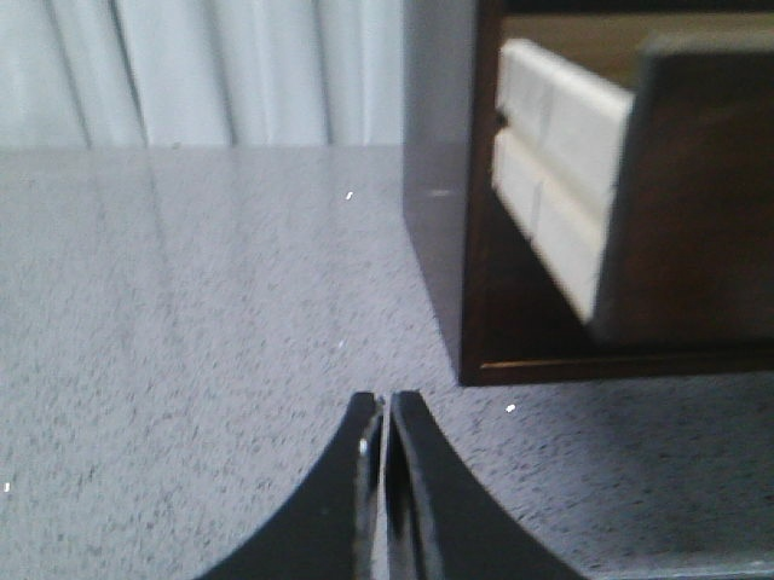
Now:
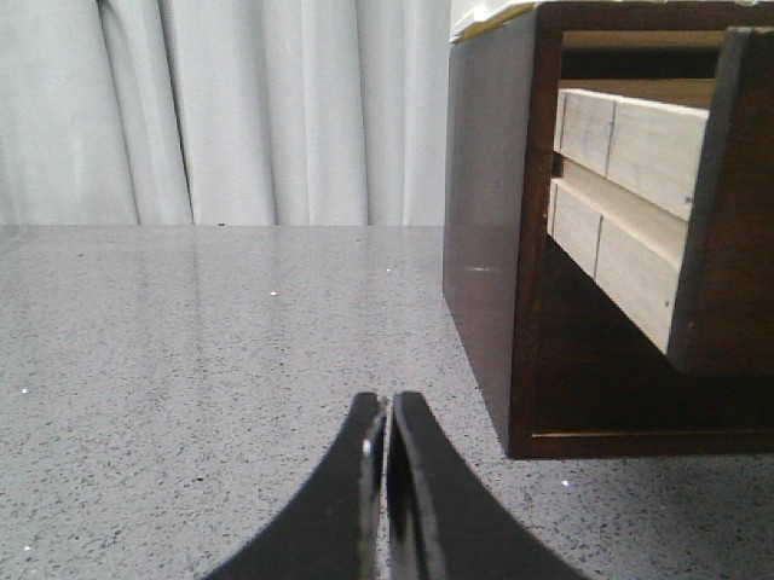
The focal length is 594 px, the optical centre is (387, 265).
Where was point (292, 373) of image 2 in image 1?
[255, 307]
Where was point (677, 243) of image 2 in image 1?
[601, 223]
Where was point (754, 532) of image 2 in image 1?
[673, 449]
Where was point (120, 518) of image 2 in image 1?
[94, 456]
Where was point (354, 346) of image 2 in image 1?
[316, 277]
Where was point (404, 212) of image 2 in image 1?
[364, 130]
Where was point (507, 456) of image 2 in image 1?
[459, 383]
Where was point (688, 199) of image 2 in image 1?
[611, 186]
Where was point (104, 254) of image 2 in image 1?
[56, 180]
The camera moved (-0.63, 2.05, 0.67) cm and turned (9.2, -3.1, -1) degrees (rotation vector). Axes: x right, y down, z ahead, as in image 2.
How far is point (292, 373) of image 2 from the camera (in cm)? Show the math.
Match in image 1: (255, 307)
Lens distortion: small
With the camera's turn undone = (255, 307) rotated by (-9.2, 3.1, 1) degrees = (284, 402)
Shift in y = 402 - 373 = 29 px
Pixels from centre = 402 - 265 = 137 px
Depth = (focal length * move down - pixels from centre * move ahead) / shift = (594 * 2.05 - 137 * 0.67) / 29 = (1217.7 - 91.79) / 29 = 1125.91 / 29 = 38.8 cm
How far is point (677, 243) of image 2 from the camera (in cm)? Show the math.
Match in image 1: (601, 223)
Lens distortion: small
With the camera's turn undone = (601, 223) rotated by (-9.2, 3.1, 1) degrees = (638, 323)
Shift in y = 323 - 243 = 80 px
Pixels from centre = 323 - 265 = 58 px
Depth = (focal length * move down - pixels from centre * move ahead) / shift = (594 * 2.05 - 58 * 0.67) / 80 = (1217.7 - 38.86) / 80 = 1178.84 / 80 = 14.7 cm
